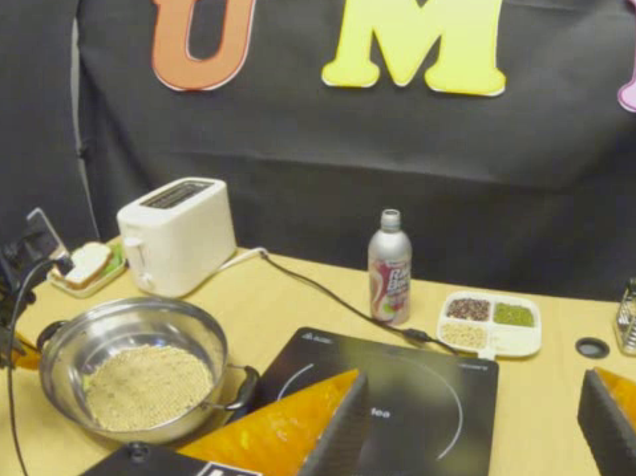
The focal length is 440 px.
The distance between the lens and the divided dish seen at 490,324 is 606 mm.
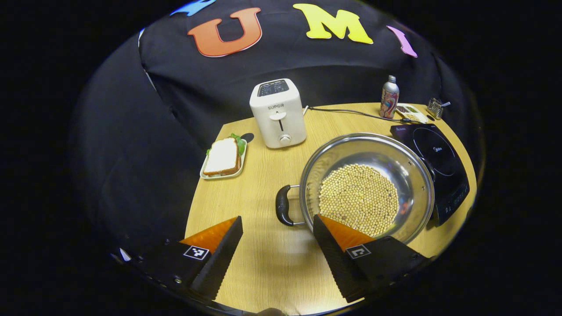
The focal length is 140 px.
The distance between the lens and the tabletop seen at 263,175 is 328 mm.
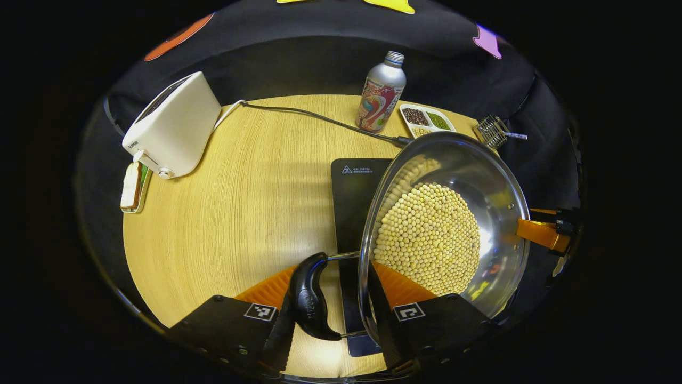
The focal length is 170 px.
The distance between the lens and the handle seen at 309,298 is 94 mm.
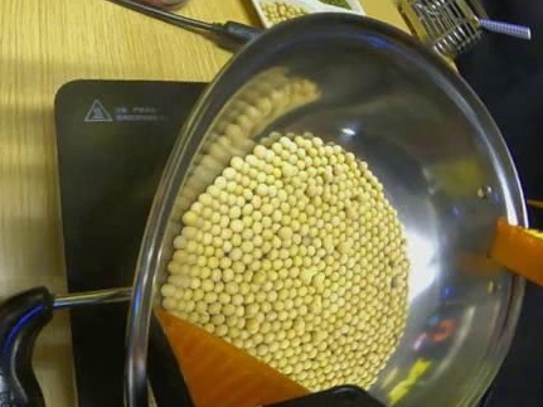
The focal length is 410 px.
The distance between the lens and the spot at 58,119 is 175 mm.
